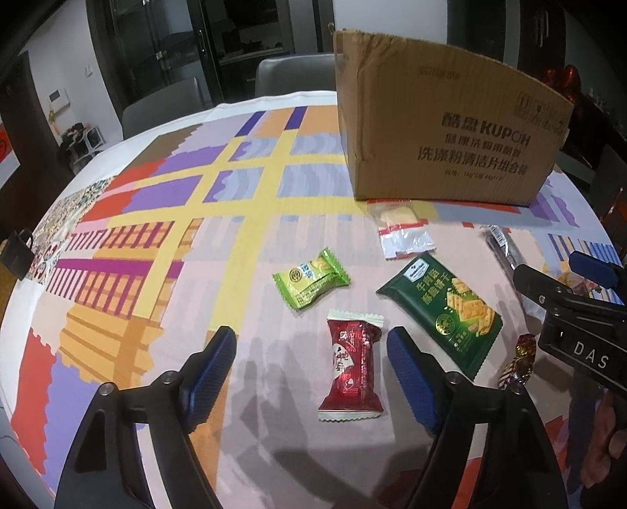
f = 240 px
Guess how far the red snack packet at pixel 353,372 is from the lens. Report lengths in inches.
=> Approximately 4.6 inches
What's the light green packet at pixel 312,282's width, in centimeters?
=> Approximately 2.5 centimeters
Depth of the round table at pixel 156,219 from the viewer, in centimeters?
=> Approximately 24.1 centimeters
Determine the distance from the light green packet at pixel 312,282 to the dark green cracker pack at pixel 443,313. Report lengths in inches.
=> Approximately 3.5 inches
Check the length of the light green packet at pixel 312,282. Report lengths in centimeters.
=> Approximately 4.7 centimeters
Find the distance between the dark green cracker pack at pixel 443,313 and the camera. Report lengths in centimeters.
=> Approximately 13.6 centimeters
